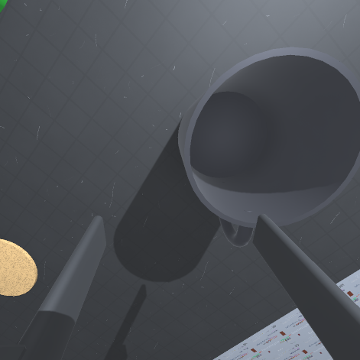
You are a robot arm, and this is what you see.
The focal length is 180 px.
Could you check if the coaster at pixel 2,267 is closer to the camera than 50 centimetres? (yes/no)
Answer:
Yes
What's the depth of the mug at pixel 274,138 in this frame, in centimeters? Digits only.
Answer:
18.1
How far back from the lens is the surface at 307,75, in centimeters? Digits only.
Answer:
10.6
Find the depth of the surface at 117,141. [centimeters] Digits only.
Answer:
19.3
